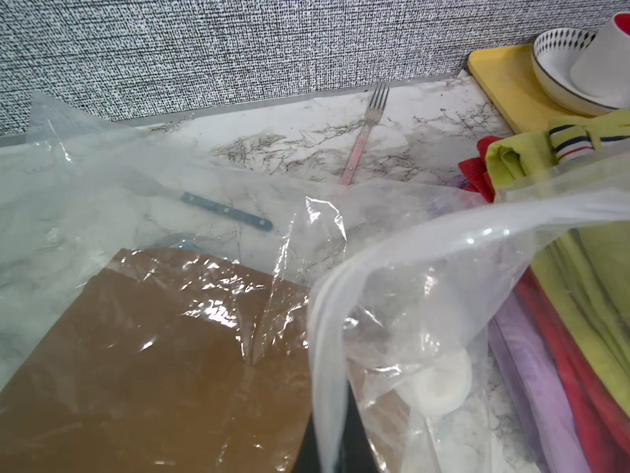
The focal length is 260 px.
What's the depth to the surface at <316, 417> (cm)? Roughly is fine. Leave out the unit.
7
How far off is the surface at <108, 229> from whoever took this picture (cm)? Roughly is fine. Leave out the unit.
31
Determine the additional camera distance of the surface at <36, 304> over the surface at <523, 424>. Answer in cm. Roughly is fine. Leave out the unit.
6
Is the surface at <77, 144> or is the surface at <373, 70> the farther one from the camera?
surface at <373, 70>
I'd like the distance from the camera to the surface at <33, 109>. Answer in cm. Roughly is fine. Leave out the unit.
37
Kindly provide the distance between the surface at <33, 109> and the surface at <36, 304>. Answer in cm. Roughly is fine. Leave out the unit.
26
